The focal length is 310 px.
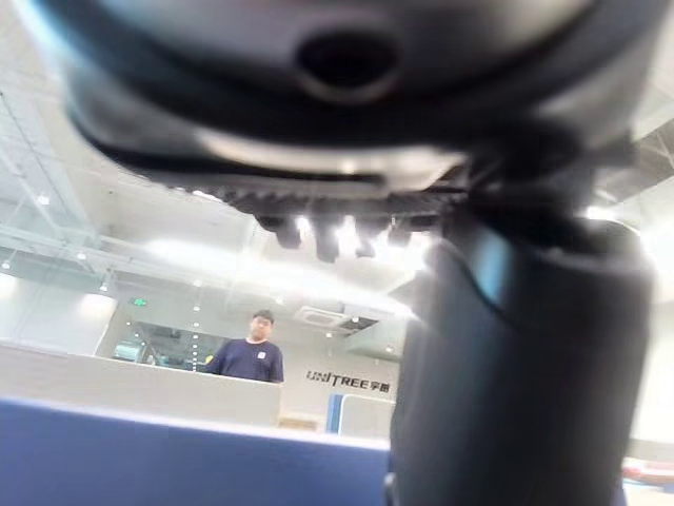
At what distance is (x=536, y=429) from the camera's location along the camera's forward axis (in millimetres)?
54

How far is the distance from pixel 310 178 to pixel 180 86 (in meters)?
0.03

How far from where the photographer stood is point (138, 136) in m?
0.05

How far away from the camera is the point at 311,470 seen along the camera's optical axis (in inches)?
3.75

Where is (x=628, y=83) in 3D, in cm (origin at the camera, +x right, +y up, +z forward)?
(3.9, 2.7, 4.4)

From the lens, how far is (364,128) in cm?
5.1

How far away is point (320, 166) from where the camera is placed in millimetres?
58

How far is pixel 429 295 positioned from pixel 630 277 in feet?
0.10

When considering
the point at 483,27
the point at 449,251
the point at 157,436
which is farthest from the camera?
the point at 157,436

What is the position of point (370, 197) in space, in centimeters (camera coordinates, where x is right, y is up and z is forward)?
(0.4, 1.7, 6.8)

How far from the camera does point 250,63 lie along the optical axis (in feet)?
0.15

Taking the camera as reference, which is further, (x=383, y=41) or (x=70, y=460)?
(x=70, y=460)

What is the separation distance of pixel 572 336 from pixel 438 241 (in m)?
0.03

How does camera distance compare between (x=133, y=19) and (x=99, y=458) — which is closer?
(x=133, y=19)

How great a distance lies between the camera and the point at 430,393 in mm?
60

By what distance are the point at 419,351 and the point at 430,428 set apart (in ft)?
0.05

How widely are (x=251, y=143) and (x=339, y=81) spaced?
1.9cm

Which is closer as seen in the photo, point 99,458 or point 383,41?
point 383,41

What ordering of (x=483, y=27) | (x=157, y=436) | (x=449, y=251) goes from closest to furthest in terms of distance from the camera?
(x=483, y=27) → (x=449, y=251) → (x=157, y=436)

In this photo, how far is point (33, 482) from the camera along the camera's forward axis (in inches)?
2.90

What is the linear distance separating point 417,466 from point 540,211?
0.05m

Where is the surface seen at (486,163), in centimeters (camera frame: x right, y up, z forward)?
(2.3, 1.9, 5.4)

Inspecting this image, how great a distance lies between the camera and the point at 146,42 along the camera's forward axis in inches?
1.69
